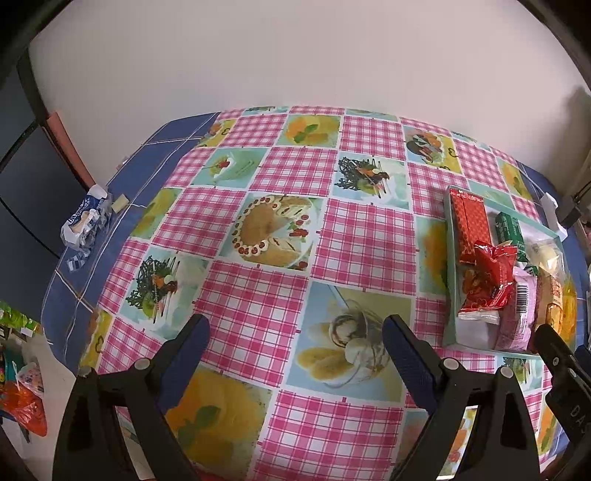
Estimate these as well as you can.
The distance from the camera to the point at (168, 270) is 11 inches.
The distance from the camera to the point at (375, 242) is 11 inches.
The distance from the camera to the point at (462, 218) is 9 inches.
